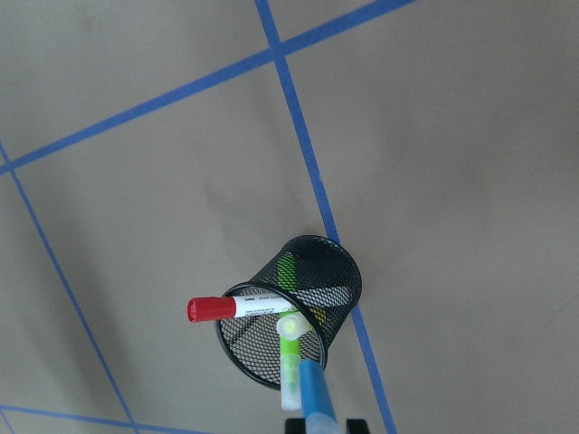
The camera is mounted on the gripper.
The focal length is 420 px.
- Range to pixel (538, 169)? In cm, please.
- 29.2 cm
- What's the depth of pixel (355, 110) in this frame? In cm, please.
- 33.3 cm
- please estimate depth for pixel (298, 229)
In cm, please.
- 39.7 cm
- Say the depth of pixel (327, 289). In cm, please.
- 34.3 cm
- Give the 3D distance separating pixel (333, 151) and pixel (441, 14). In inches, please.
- 5.0 in
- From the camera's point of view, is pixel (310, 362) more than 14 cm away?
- yes
